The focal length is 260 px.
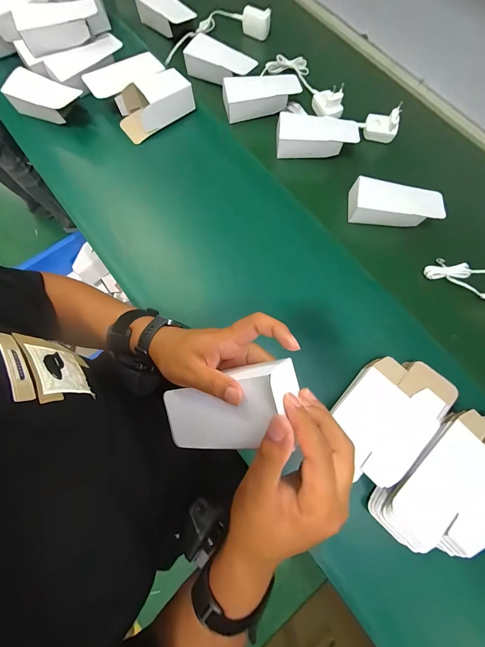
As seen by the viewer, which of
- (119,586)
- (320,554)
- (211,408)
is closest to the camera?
(211,408)

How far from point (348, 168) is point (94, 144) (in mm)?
507

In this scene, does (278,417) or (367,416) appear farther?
(367,416)

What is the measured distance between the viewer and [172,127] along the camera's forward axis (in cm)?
53.4

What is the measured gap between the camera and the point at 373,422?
353 millimetres

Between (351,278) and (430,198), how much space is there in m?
0.187

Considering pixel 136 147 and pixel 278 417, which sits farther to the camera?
pixel 136 147

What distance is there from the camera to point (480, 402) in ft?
1.257

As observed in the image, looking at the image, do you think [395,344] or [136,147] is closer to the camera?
[395,344]

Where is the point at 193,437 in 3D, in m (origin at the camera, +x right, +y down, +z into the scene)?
(-0.051, 0.119, 0.276)

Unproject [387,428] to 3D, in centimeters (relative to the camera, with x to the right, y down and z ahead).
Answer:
(19.3, 13.9, 35.2)

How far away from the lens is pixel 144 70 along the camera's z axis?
0.502m

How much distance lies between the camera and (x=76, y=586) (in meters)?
0.282

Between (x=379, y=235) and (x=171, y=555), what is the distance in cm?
56.4

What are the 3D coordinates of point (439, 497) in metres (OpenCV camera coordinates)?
(0.241, 0.213, 0.324)

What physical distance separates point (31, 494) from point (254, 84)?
2.512 feet

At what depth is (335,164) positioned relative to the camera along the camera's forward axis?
0.522m

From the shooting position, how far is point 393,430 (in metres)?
0.351

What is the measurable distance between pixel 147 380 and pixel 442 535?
403mm

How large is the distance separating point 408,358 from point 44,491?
1.742 ft

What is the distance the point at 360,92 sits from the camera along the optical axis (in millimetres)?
624

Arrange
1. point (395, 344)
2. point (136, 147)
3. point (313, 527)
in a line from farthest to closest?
1. point (136, 147)
2. point (395, 344)
3. point (313, 527)

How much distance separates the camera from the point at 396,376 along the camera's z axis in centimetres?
36.8
